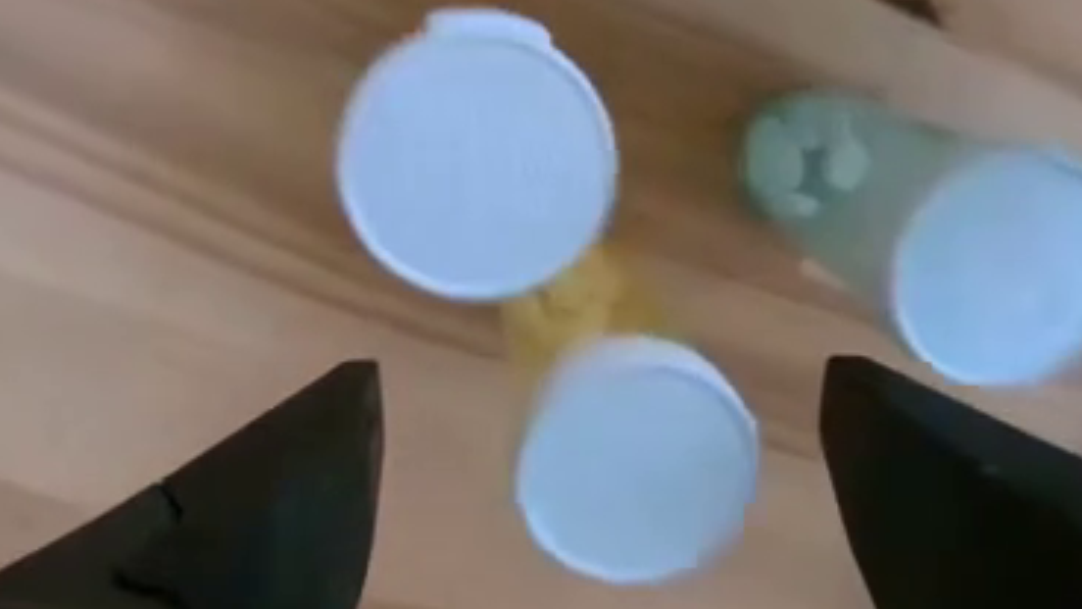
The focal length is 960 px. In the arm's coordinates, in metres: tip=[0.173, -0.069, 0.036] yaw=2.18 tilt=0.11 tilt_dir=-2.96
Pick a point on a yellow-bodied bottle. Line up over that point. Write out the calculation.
Yellow-bodied bottle: pixel (633, 451)
Where the gripper would land: (620, 394)
Offset right in the image ≈ 0.000 m
Offset up in the image ≈ -0.002 m
Image right, in the arm's axes = (cos(yaw), sin(yaw)) = (cos(2.18), sin(2.18)) = (-0.572, 0.820)
Image up, in the arm's axes = (-sin(yaw), cos(yaw)) = (-0.820, -0.572)
Move = offset right × image right + offset up × image up = 0.000 × (-0.572, 0.820) + (-0.002) × (-0.820, -0.572) = (0.002, 0.001) m
Target = tip + move = (0.173, -0.069) + (0.002, 0.001) = (0.175, -0.068) m
Distance to move = √(0.002² + 0.001²) = 0.002 m
Lined up before moving (within 0.02 m)? 0.002 < 0.02, so yes
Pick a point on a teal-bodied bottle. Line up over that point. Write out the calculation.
Teal-bodied bottle: pixel (951, 233)
Where the gripper would land: (620, 394)
Offset right in the image ≈ 0.032 m
Offset up in the image ≈ 0.021 m
Image right, in the arm's axes = (cos(yaw), sin(yaw)) = (cos(2.18), sin(2.18)) = (-0.572, 0.820)
Image up, in the arm's axes = (-sin(yaw), cos(yaw)) = (-0.820, -0.572)
Move = offset right × image right + offset up × image up = 0.032 × (-0.572, 0.820) + 0.021 × (-0.820, -0.572) = (-0.036, 0.014) m
Target = tip + move = (0.173, -0.069) + (-0.036, 0.014) = (0.137, -0.055) m
Distance to move = √((-0.036)² + 0.014²) = 0.039 m
Lined up before moving (within 0.02 m)? 0.039 ≥ 0.02, so no
